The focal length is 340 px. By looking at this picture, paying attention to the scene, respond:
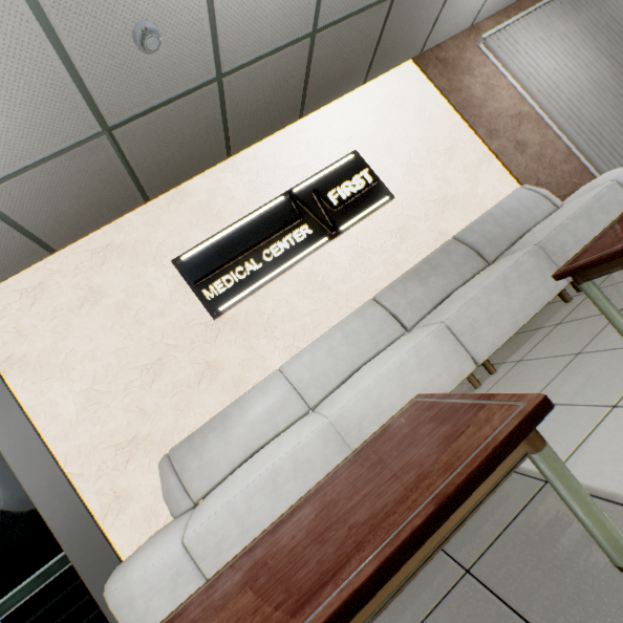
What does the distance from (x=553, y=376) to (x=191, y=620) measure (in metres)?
2.27

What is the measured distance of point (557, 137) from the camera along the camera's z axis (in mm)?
4612

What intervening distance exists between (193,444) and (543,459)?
2.64 m

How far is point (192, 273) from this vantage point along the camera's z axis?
336 cm

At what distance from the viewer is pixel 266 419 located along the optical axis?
2916 millimetres

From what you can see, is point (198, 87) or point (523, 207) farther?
point (523, 207)

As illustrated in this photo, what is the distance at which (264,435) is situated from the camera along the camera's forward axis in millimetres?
2864

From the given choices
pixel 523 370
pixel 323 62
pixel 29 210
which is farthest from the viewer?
pixel 323 62

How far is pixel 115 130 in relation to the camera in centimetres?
261

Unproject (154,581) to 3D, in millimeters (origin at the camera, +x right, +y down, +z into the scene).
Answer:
(-981, 1689, 2039)

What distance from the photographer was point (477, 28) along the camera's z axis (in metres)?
4.87

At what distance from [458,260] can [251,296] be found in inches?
87.7

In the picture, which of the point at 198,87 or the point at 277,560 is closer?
the point at 277,560

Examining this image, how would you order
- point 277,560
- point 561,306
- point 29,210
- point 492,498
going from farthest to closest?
point 561,306 > point 29,210 > point 492,498 > point 277,560

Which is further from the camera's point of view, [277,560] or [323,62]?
[323,62]

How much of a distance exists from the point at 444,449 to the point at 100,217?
3.54 metres

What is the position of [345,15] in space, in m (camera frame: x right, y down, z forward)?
(0.31, -2.71, 3.15)

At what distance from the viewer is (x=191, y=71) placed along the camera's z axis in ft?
8.56

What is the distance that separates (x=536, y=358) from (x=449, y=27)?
4491 millimetres

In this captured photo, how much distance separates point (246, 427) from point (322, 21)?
363 centimetres

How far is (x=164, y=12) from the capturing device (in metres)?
2.15

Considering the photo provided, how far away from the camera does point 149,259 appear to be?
338 cm

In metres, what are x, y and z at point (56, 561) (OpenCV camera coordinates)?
(-2.14, 2.10, 2.72)
